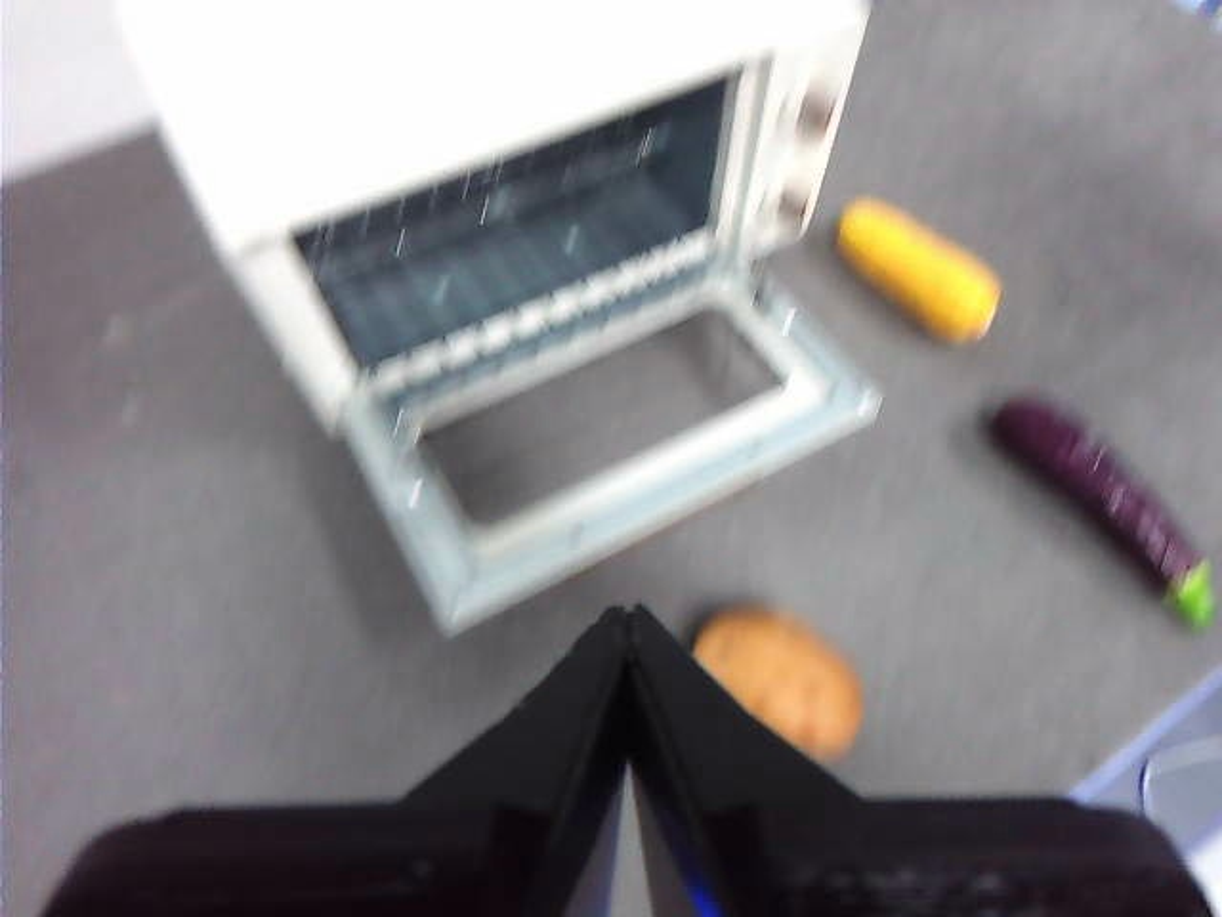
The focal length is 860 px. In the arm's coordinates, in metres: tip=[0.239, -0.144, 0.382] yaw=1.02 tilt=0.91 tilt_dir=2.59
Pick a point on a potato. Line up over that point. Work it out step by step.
Potato: pixel (781, 677)
Going straight down, the gripper lands at: (631, 905)
Error right in the image ≈ 0.079 m
Error up in the image ≈ 0.101 m
Image right, in the arm's axes = (cos(yaw), sin(yaw)) = (cos(1.02), sin(1.02)) = (0.523, 0.852)
Image up, in the arm's axes = (-sin(yaw), cos(yaw)) = (-0.852, 0.523)
Move = error right × image right + error up × image up = 0.079 × (0.523, 0.852) + 0.101 × (-0.852, 0.523) = (-0.045, 0.120) m
Goal = tip + move = (0.239, -0.144) + (-0.045, 0.120) = (0.194, -0.024) m
Length of the move = √((-0.045)² + 0.120²) = 0.128 m
Lined up before moving (within 0.02 m)? 0.128 ≥ 0.02, so no
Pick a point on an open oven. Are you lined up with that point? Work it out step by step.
Open oven: pixel (480, 115)
Going straight down, the gripper lands at: (631, 905)
Error right in the image ≈ -0.072 m
Error up in the image ≈ 0.327 m
Image right, in the arm's axes = (cos(yaw), sin(yaw)) = (cos(1.02), sin(1.02)) = (0.523, 0.852)
Image up, in the arm's axes = (-sin(yaw), cos(yaw)) = (-0.852, 0.523)
Move = error right × image right + error up × image up = -0.072 × (0.523, 0.852) + 0.327 × (-0.852, 0.523) = (-0.316, 0.110) m
Goal = tip + move = (0.239, -0.144) + (-0.316, 0.110) = (-0.077, -0.034) m
Length of the move = √((-0.316)² + 0.110²) = 0.335 m
Lined up (within 0.02 m)? 0.335 ≥ 0.02, so no
